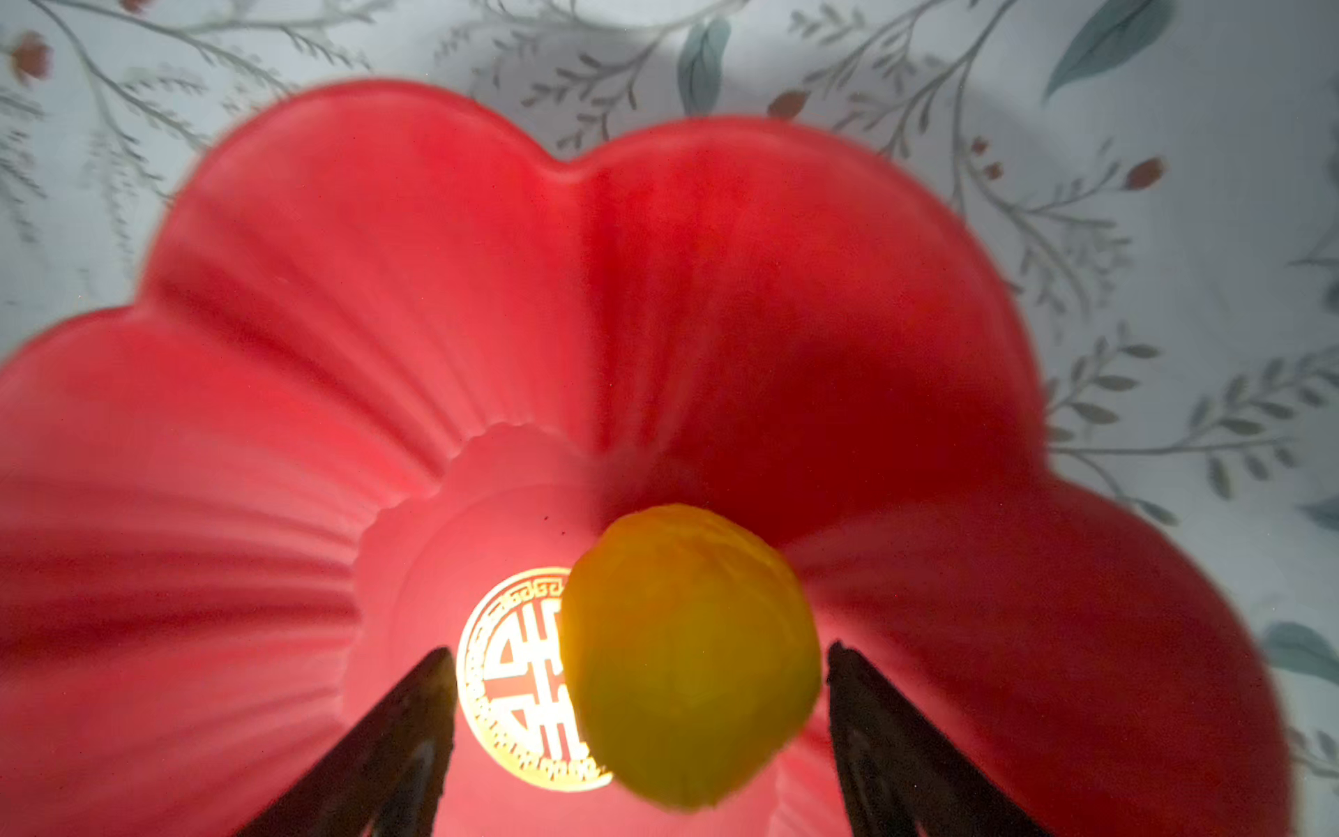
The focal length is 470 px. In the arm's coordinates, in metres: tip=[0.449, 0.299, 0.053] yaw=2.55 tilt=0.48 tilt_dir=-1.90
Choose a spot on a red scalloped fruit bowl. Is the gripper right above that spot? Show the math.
Red scalloped fruit bowl: pixel (443, 347)
Going straight down, the gripper lands at: (642, 676)
Error right in the image ≈ -0.050 m
Error up in the image ≈ 0.064 m
Image right, in the arm's axes = (cos(yaw), sin(yaw)) = (cos(2.55), sin(2.55)) = (-0.830, 0.558)
Image up, in the arm's axes = (-sin(yaw), cos(yaw)) = (-0.558, -0.830)
Move = error right · image right + error up · image up = -0.050 · (-0.830, 0.558) + 0.064 · (-0.558, -0.830) = (0.006, -0.081) m
Target = tip + move = (0.449, 0.299) + (0.006, -0.081) = (0.455, 0.218) m
Length of the move = √(0.006² + (-0.081)²) = 0.081 m
Lined up (within 0.02 m)? 0.081 ≥ 0.02, so no
